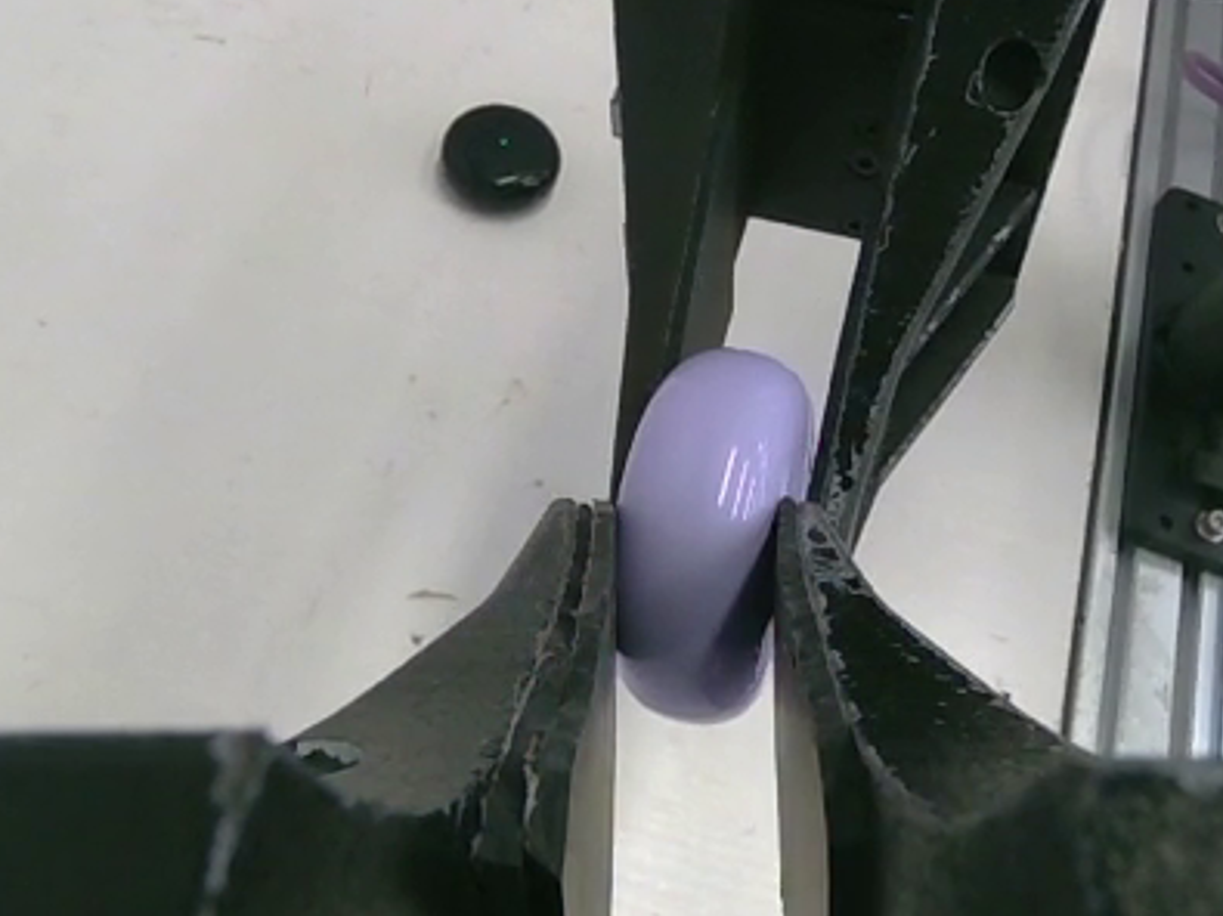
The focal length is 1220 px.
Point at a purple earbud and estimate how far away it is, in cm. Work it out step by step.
Pixel: (722, 440)
Edge pixels: (662, 711), (742, 355)
Size in the image = √((742 − 662)² + (711 − 355)²) = 365 px
Physical size ≈ 4.5 cm
Distance from the camera = focal length × physical size ÷ size in the image = 1220 × 4.5 ÷ 365 = 15.0 cm
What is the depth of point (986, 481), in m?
0.497
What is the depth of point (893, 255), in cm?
16.1
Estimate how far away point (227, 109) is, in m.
0.496
